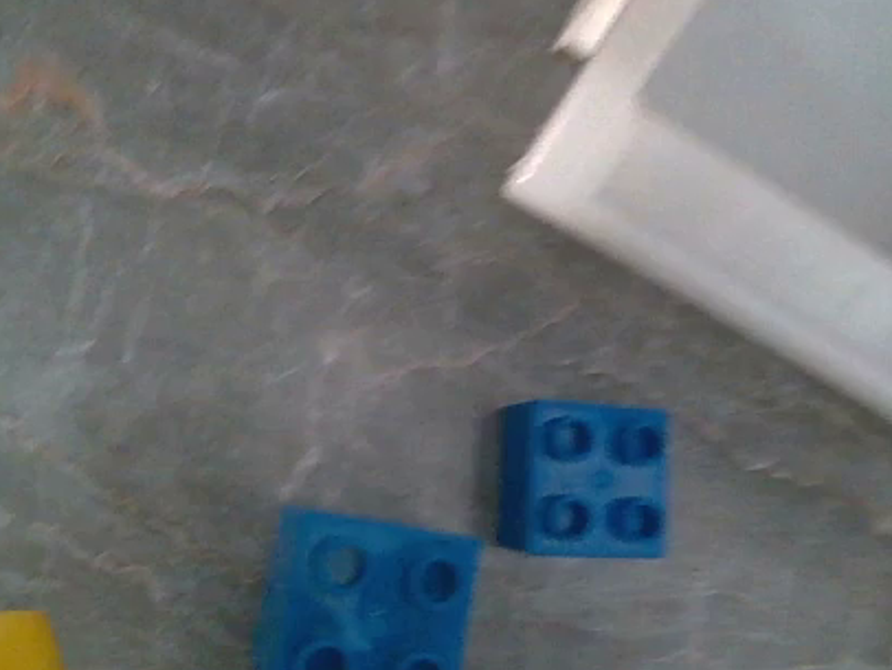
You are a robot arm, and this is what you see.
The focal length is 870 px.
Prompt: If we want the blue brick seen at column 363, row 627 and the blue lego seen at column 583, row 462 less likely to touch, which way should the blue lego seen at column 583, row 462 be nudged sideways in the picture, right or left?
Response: right

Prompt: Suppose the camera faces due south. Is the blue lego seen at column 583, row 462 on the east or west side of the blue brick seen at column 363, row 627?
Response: west

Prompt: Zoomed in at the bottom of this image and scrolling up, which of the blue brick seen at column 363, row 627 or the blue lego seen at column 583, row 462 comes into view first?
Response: the blue brick

